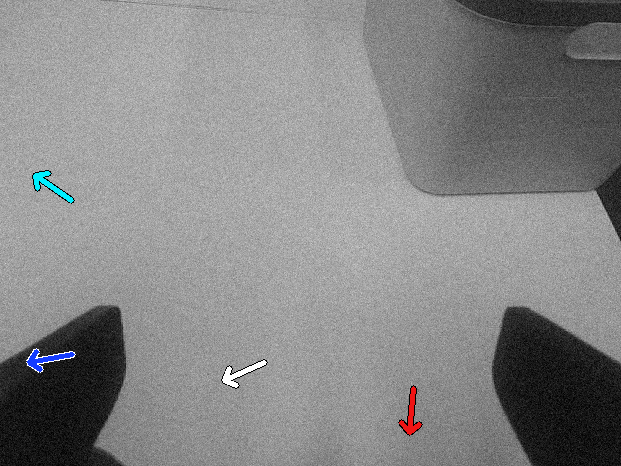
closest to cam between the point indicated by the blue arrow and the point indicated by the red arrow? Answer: point indicated by the blue arrow
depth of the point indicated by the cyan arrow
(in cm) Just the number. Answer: 44.2
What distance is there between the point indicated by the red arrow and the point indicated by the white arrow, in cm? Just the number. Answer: 12.7
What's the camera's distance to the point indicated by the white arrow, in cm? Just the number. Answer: 33.2
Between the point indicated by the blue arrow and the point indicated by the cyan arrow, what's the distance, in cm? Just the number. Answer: 41.0
